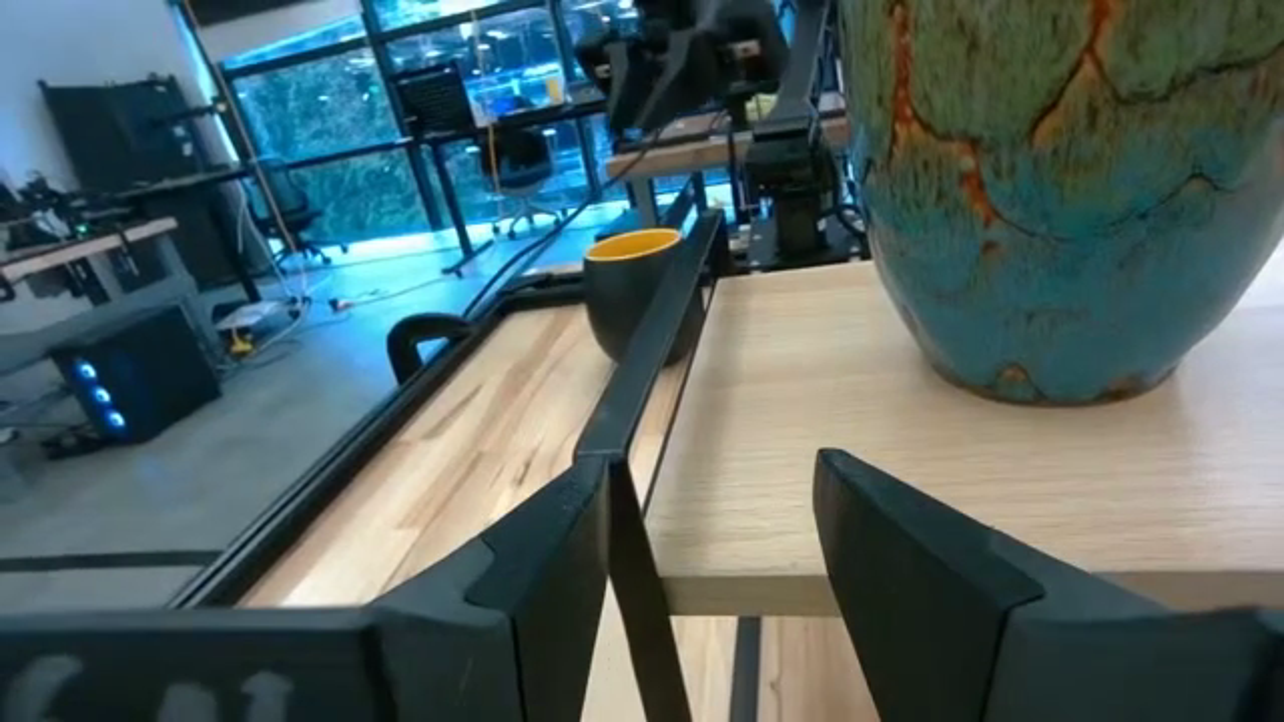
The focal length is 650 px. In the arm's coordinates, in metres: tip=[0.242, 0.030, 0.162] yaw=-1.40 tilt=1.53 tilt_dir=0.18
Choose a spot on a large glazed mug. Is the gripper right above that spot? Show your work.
Large glazed mug: at (1068, 119)
Spot straight below the gripper: (730, 621)
Offset right in the image ~ 0.075 m
Offset up in the image ~ 0.033 m
Image right, in the arm's axes = (cos(yaw), sin(yaw)) = (cos(-1.40), sin(-1.40)) = (0.170, -0.985)
Image up, in the arm's axes = (-sin(yaw), cos(yaw)) = (0.985, 0.170)
Move = offset right * image right + offset up * image up = 0.075 * (0.170, -0.985) + 0.033 * (0.985, 0.170) = (0.045, -0.068) m
Target = tip + move = (0.242, 0.030) + (0.045, -0.068) = (0.287, -0.038) m
Length of the move = sqrt(0.045**2 + (-0.068)**2) = 0.082 m
Lined up (within 0.02 m)? 0.082 >= 0.02, so no
